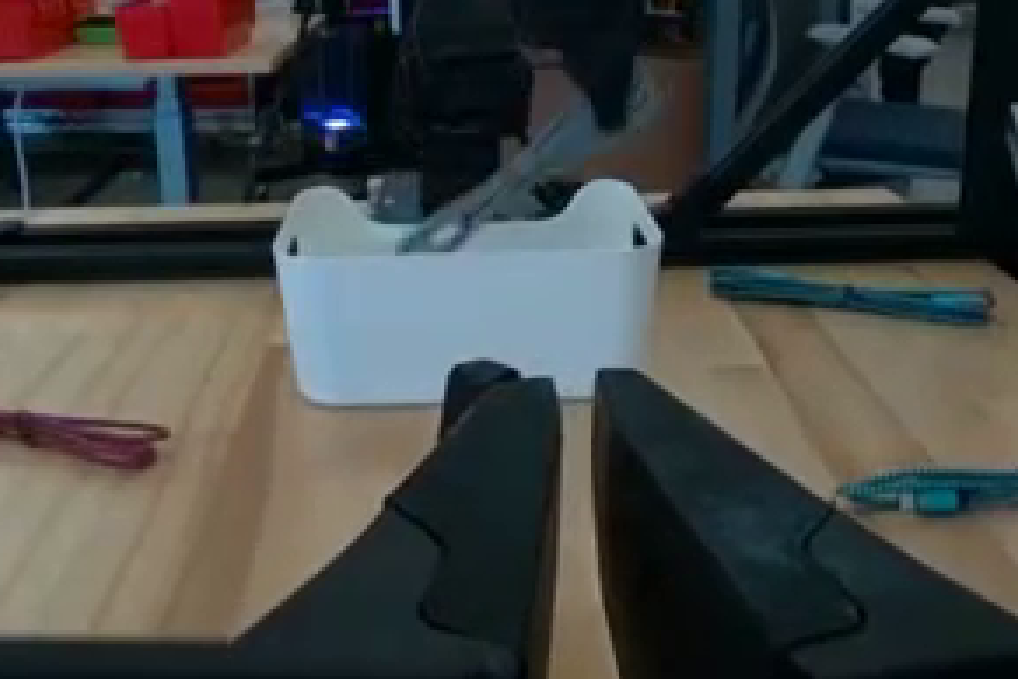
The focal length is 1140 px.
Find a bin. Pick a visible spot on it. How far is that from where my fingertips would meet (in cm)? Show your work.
Where the fingertips would meet: at (593, 434), depth ≈ 11.0 cm
Bin: at (463, 295), depth ≈ 55.1 cm
Forward = object depth - fingertip depth = 55.1 - 11.0 = 44.1 cm
Right of the fingertips ≈ -2.2 cm
Down from the fingertips ≈ 1.0 cm
Total distance = √(forward² + right² + down²) = √(44.1² + (-2.2)² + 1.0²) = 44.2 cm
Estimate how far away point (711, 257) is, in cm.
77.8
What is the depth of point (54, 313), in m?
0.71
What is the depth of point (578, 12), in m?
0.52
